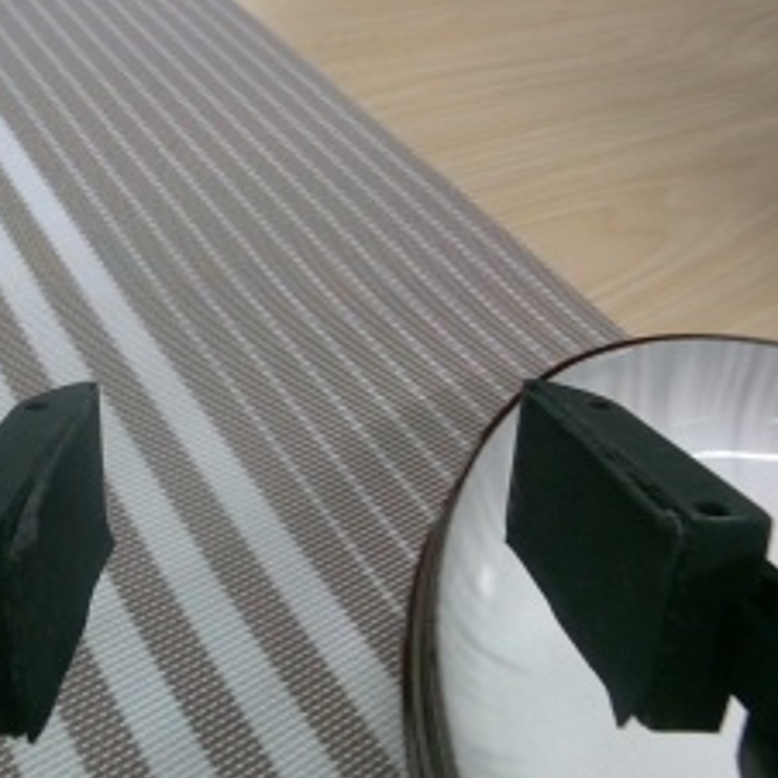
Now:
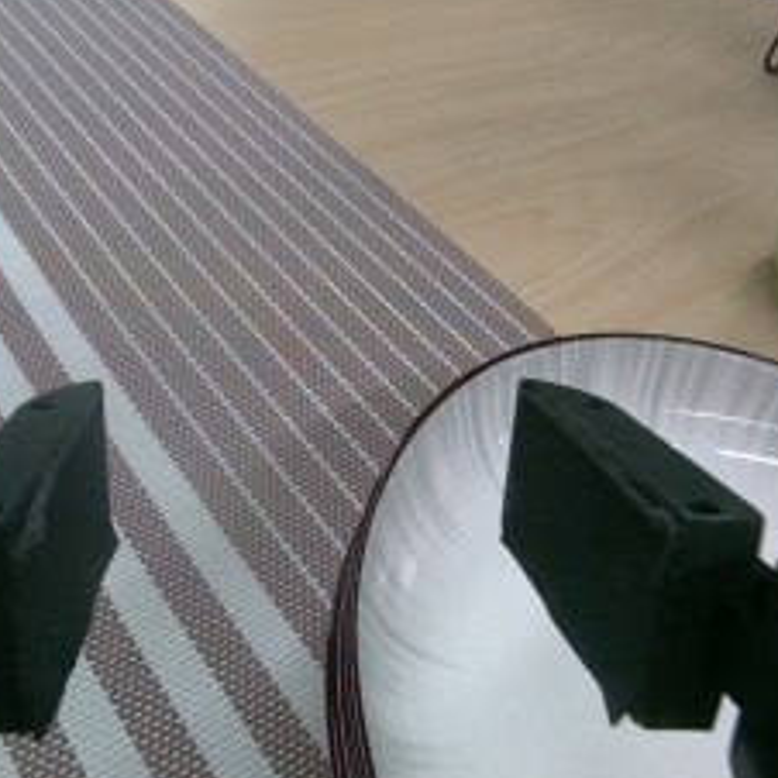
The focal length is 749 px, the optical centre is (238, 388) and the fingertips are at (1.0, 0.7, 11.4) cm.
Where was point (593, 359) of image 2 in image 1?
[676, 361]
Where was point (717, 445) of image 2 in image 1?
out of view
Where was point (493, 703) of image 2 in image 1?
[575, 716]
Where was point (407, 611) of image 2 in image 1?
[487, 618]
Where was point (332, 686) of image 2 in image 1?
[408, 695]
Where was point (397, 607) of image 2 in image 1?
[477, 614]
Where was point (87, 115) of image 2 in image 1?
[152, 114]
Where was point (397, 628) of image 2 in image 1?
[477, 636]
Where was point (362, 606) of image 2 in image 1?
[443, 613]
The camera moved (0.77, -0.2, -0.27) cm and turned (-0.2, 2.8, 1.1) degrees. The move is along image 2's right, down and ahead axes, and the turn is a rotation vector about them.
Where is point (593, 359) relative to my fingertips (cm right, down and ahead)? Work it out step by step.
Same point in image 1: (676, 361)
Lens distortion: small
With the camera's turn undone = (676, 361) rotated by (0.2, -2.8, -1.1) degrees = (628, 351)
Shift in x = 628 - 593 = 35 px
Pixels from centre = 628 - 238 = 390 px
Depth = (focal length × move right - pixels from centre × move ahead) / shift = (749 × 0.77 - 390 × (-0.27)) / 35 = (576.73 - (-105.3)) / 35 = 682.03 / 35 = 19.5 cm
Right of the camera = (x - centre x) × depth / focal length = (593 - 238) × 19.5 / 749 = 9.2 cm
Down from the camera = (y - centre y) × depth / focal length = (359 - 388) × 19.5 / 749 = -0.8 cm
From the fingertips = (right, down, depth) - fingertips = (9.2, -0.8, 19.5) - (1.0, 0.7, 11.4) = (8.2, -1.5, 8.1) cm
Would the fingertips close on that exact spot? no
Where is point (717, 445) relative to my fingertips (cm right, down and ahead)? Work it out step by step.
Same point in image 1: out of view, so can't triangulate
Estimated depth ≈ 20.3 cm
Right of the camera = (x - centre x) × depth / focal length = (717 - 238) × 20.3 / 749 = 13.0 cm
Down from the camera = (y - centre y) × depth / focal length = (445 - 388) × 20.3 / 749 = 1.5 cm
From the fingertips = (right, down, depth) - fingertips = (13.0, 1.5, 20.3) - (1.0, 0.7, 11.4) = (12.0, 0.8, 8.9) cm
Would the fingertips close on that exact spot? no
